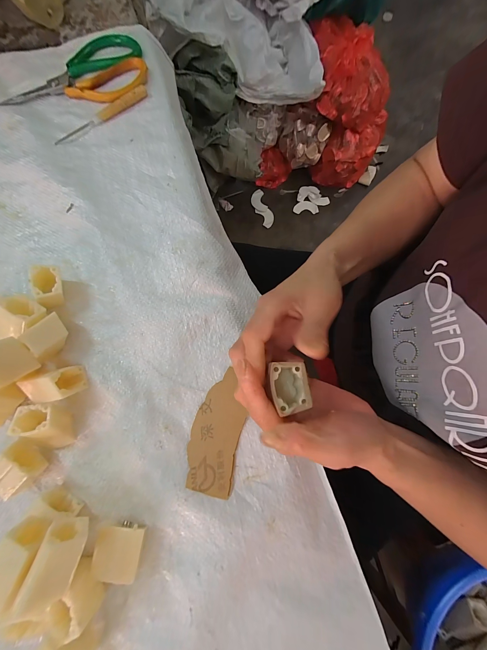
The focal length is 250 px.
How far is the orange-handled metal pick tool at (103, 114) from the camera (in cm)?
31.9
